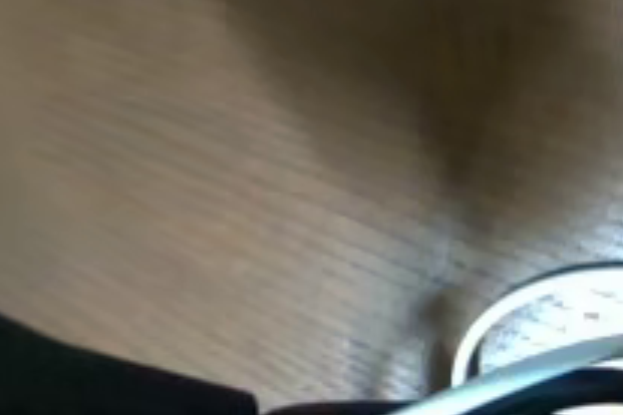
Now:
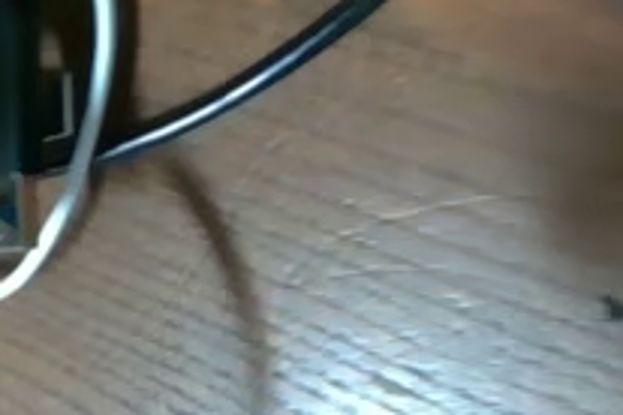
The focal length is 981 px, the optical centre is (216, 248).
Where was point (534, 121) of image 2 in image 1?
out of view
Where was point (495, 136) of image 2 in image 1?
out of view
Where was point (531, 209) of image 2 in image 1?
out of view
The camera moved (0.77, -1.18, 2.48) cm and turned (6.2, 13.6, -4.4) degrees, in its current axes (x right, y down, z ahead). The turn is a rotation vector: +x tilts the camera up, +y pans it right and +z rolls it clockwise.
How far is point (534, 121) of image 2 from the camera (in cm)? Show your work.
In image 1: out of view, so can't triangulate
Depth ~ 14.2 cm
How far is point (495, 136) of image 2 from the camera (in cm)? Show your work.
In image 1: out of view, so can't triangulate
Depth ~ 14.5 cm
